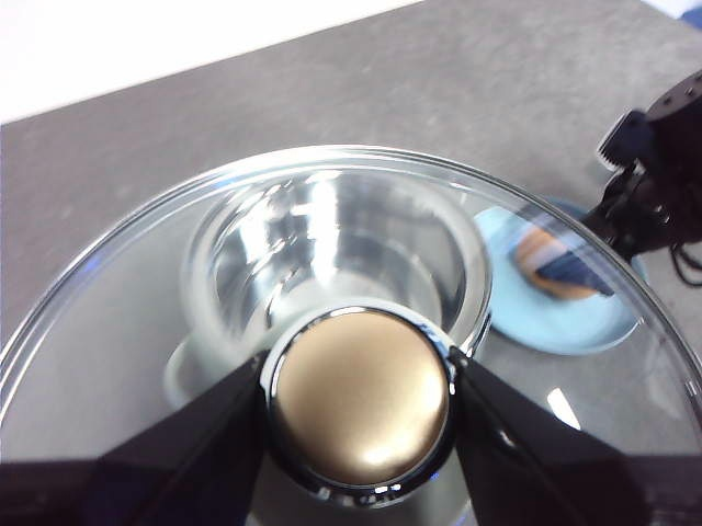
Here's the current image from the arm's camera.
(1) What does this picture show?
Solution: A gripper holds a clear lid by its round knob above a shiny metal pot, with a blue plate holding a brown item nearby on a grey surface.
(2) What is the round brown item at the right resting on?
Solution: A blue plate
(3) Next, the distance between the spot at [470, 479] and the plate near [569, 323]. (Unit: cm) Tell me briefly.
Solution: Close to 44.8 cm.
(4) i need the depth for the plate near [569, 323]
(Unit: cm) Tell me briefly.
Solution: 51.2 cm or so.
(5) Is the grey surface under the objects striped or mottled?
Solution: Mottled
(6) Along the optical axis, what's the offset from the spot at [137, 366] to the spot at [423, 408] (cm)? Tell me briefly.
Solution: -38.6 cm.
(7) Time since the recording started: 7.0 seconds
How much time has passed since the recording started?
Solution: 7.0 seconds
